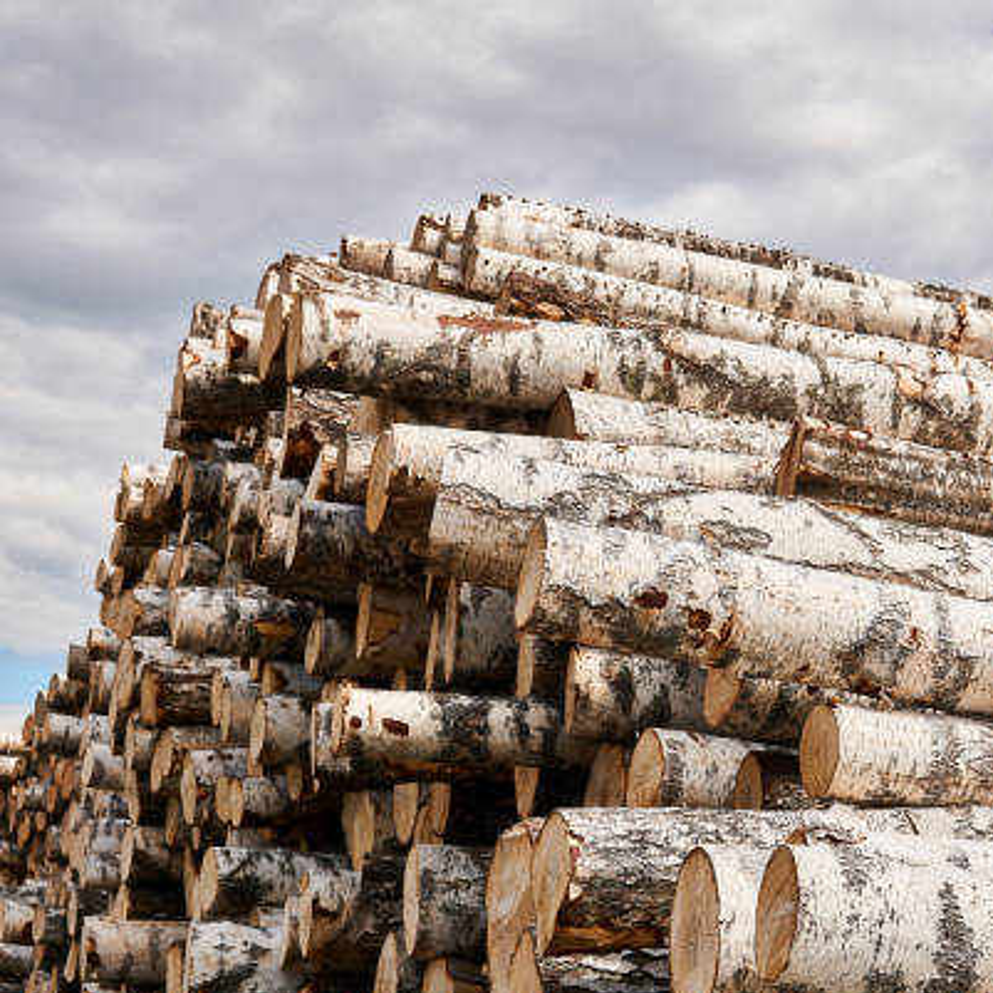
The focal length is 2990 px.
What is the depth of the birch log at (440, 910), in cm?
864.8
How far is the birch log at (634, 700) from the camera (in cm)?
798.0
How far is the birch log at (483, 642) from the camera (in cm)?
953.1
